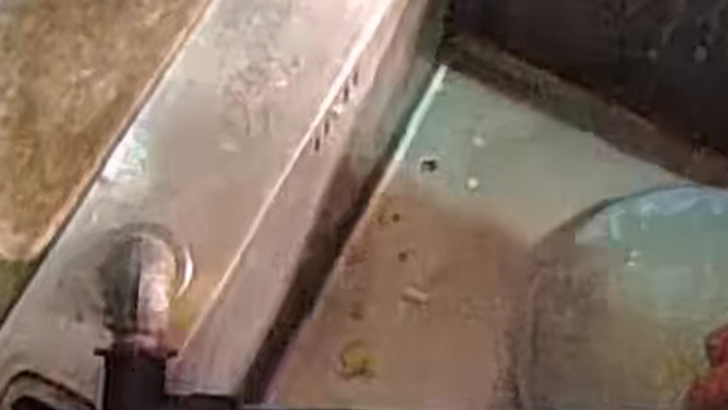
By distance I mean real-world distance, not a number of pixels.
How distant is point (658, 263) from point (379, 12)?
0.266 meters

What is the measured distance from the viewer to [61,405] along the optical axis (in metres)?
0.534

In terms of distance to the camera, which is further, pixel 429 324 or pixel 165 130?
pixel 429 324

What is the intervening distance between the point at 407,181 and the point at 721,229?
0.194m

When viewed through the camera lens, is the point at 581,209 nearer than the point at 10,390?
No

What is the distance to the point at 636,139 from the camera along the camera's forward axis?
78.1 centimetres

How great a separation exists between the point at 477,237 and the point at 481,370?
84mm

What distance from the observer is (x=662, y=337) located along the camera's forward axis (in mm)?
741

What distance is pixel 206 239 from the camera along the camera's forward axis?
556 mm

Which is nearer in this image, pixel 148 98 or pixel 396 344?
pixel 148 98

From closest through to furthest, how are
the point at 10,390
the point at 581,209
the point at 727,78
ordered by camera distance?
the point at 10,390
the point at 727,78
the point at 581,209

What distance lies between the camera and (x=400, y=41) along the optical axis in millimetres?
662

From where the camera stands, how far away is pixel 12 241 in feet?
1.811

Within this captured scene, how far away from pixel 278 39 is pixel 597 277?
27.6cm

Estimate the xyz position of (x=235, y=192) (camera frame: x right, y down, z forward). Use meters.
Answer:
(-0.058, -0.006, 0.563)

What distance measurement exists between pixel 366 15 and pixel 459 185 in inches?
8.47

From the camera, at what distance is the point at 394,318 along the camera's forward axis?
0.756m

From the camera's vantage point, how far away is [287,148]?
0.572 metres

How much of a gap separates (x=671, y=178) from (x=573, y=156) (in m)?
0.062

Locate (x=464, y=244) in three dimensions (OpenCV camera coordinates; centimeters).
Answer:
(6.2, 2.4, 77.1)

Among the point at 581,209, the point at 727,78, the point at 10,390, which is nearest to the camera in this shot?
the point at 10,390

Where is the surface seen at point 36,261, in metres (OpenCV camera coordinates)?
(-0.144, 0.025, 0.550)

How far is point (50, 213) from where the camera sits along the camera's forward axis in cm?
55.6
